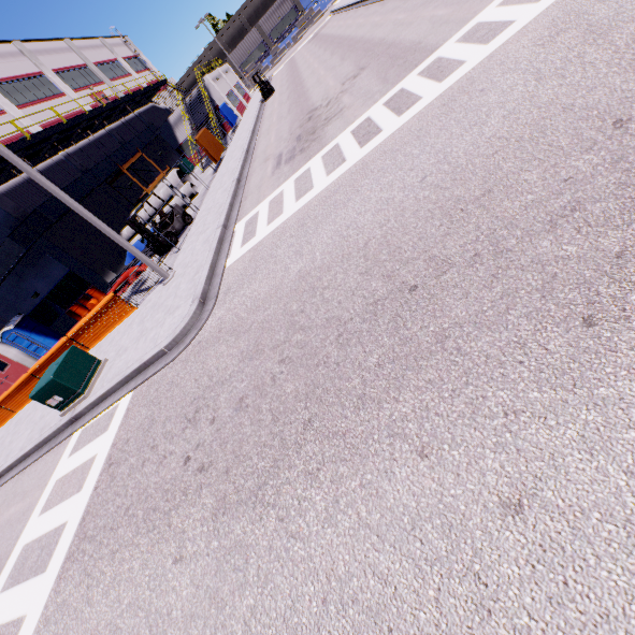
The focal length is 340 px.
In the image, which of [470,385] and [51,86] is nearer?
[470,385]

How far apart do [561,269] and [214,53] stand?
3694 inches

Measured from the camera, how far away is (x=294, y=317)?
5718 millimetres

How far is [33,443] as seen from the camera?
34.8 feet

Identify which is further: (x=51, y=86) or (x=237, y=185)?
(x=51, y=86)

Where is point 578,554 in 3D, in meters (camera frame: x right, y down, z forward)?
(1.54, 1.41, 2.06)

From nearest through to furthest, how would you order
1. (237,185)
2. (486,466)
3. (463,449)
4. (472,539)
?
(472,539) → (486,466) → (463,449) → (237,185)

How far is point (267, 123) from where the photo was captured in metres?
22.9

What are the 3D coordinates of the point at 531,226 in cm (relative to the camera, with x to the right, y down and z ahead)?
(229, -98, 377)

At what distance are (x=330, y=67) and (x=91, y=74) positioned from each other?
27880mm

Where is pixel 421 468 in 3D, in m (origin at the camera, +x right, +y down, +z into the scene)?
(0.88, 1.29, 2.93)

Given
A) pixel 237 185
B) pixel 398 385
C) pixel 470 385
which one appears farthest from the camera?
pixel 237 185

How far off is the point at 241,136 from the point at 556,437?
92.1 ft

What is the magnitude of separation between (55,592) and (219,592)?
4.02m

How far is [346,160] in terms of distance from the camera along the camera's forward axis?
342 inches

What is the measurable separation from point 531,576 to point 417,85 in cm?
991

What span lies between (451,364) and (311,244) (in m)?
4.41

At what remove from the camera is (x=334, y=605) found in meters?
2.70

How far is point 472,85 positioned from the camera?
6.73 m

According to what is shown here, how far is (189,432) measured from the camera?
5636mm

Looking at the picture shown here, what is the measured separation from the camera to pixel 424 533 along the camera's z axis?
262 centimetres

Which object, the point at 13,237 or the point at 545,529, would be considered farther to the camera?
the point at 13,237

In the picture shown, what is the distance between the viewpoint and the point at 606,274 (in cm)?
296
